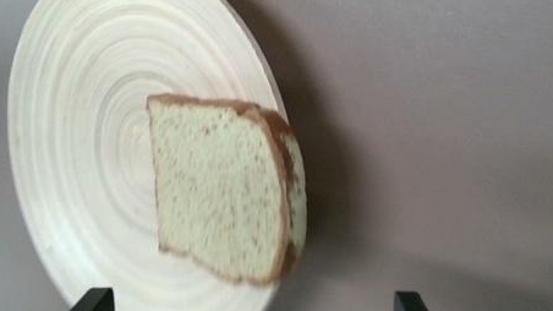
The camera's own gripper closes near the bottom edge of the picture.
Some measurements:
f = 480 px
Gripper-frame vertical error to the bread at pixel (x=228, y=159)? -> 2.7cm up
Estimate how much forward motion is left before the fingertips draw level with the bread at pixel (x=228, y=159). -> ~12.0cm
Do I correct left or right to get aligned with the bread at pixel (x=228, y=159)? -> left
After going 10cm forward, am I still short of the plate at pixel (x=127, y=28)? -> yes
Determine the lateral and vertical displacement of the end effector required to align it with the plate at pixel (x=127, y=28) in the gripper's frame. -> 10.6cm to the left and 11.1cm up
